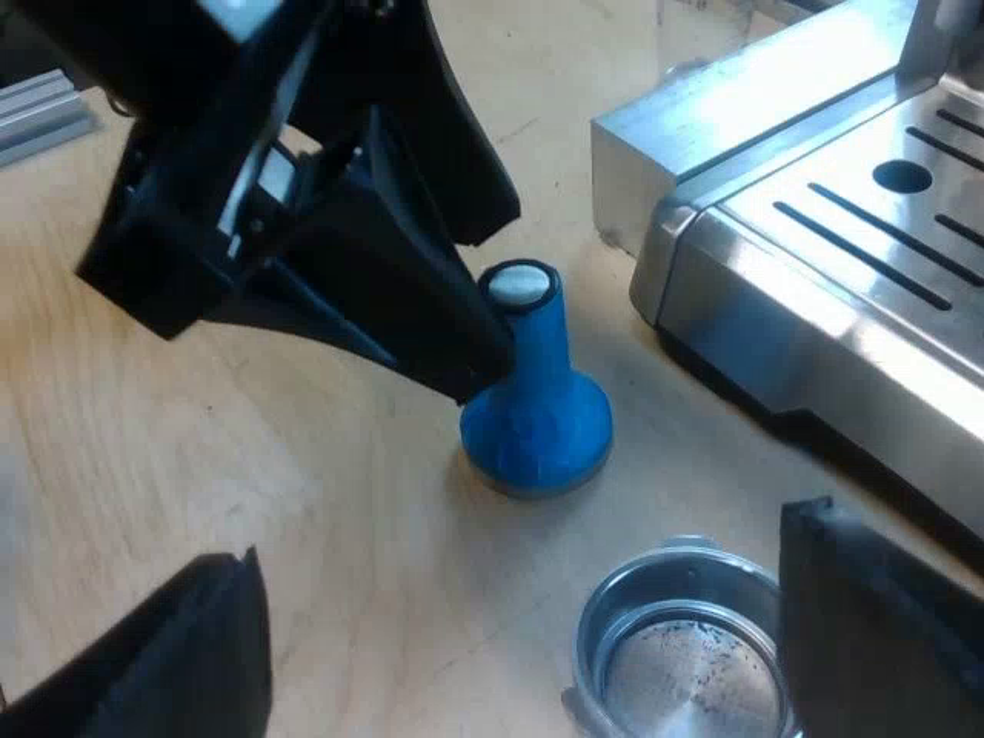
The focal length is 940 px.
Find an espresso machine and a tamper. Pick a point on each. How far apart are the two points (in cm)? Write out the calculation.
Espresso machine: pixel (831, 263), depth ≈ 28.2 cm
Tamper: pixel (535, 400), depth ≈ 28.8 cm
Difference across the image ≈ 9.7 cm
Depth difference = 28.8 - 28.2 = 0.6 cm
Total distance = √(difference across the image² + depth difference²) = √(9.7² + 0.6²) = 9.7 cm
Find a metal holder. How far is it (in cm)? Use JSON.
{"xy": [684, 646], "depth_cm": 24.4}
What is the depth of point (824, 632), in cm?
9.8
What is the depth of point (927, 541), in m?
0.278
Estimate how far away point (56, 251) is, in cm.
42.3
